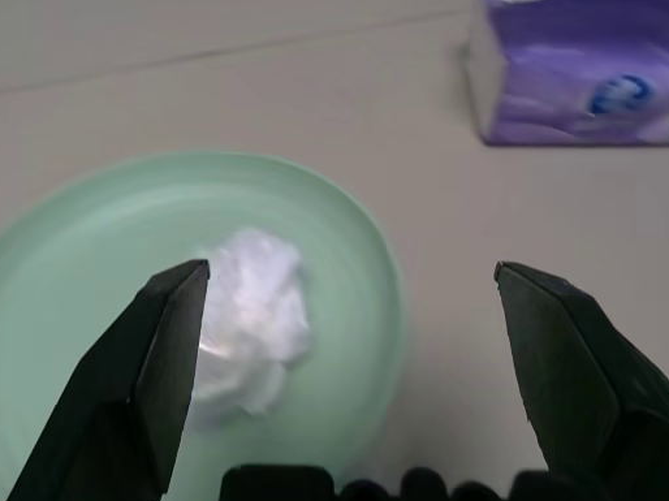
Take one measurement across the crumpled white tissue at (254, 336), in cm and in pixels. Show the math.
Real size ≈ 6.6 cm
Edges: (245, 411), (268, 233)
Size in pixels = √((268 − 245)² + (411 − 233)²) = 179 px
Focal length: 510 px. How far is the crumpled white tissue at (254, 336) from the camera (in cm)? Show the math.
Depth = focal length × real size ÷ size in pixels = 510 × 6.6 ÷ 179 = 18.8 cm
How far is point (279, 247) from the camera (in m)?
0.199
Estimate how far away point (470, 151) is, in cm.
29.0
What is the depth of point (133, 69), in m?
0.374
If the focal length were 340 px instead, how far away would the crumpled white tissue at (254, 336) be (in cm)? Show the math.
Depth = focal length × real size ÷ size in pixels = 340 × 6.6 ÷ 179 = 12.5 cm
